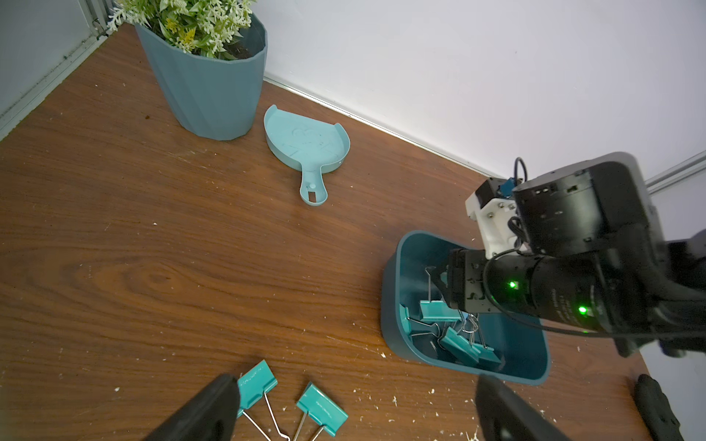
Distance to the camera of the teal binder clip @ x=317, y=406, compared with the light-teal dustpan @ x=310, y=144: closer.
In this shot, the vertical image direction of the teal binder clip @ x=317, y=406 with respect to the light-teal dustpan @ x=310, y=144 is down.
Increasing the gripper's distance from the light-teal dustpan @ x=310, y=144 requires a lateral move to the right.
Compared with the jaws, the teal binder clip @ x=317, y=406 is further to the left in the image.
